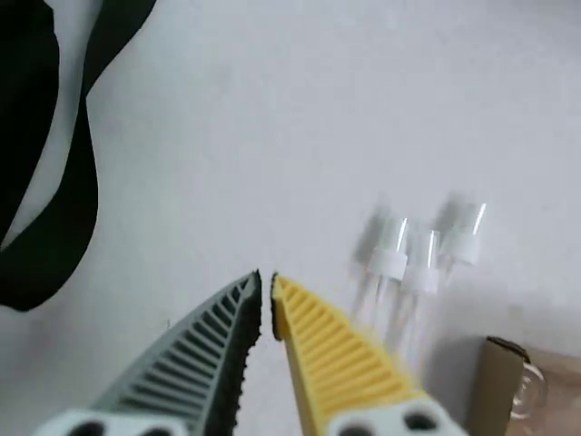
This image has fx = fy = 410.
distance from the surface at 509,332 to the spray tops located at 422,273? 6.7 cm.
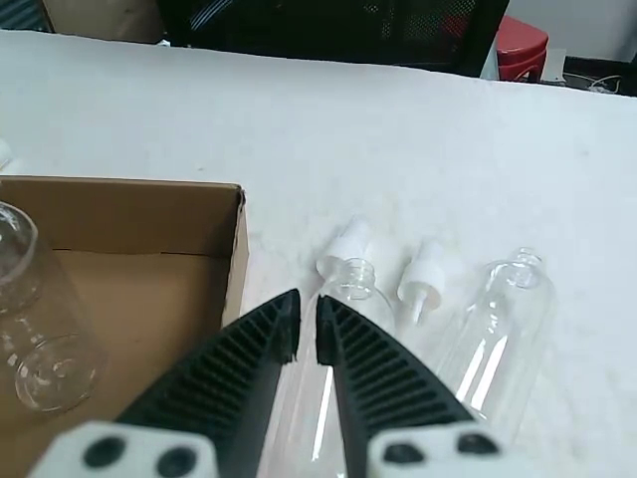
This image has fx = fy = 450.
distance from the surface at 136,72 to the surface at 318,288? 32.5 cm.
